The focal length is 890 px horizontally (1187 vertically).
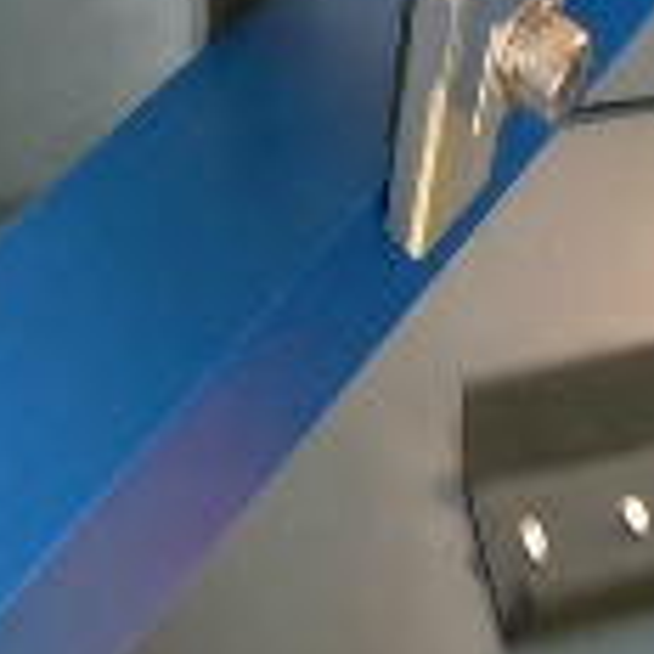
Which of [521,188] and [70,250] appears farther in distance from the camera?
[521,188]

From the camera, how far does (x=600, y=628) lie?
1.342ft

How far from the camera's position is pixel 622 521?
0.43 meters

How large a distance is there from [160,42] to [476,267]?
7.95 inches

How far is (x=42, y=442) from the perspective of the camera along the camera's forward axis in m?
0.13

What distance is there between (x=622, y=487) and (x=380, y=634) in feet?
0.43

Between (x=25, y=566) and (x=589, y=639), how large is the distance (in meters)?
0.34

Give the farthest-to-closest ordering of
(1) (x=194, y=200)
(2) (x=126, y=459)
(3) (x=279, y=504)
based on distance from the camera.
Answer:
(3) (x=279, y=504)
(1) (x=194, y=200)
(2) (x=126, y=459)

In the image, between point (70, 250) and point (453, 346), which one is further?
point (453, 346)

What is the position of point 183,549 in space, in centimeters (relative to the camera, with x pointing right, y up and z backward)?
(-2.5, -2.9, -15.5)

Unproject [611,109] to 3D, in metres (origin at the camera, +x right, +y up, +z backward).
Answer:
(0.176, 0.102, -0.555)

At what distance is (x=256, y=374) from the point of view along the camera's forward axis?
0.484ft

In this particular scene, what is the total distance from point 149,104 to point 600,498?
32.8 cm

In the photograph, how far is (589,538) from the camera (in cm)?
42.2

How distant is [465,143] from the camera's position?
14.7 cm

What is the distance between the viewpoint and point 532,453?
43.2cm

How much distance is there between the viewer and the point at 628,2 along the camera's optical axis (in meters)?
0.21

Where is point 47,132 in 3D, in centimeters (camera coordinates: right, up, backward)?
(-15.9, 8.3, -49.0)

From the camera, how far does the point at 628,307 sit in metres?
0.49

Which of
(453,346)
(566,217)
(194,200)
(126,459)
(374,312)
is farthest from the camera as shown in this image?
(566,217)

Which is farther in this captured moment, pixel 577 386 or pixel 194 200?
pixel 577 386

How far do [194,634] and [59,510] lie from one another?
0.29 m
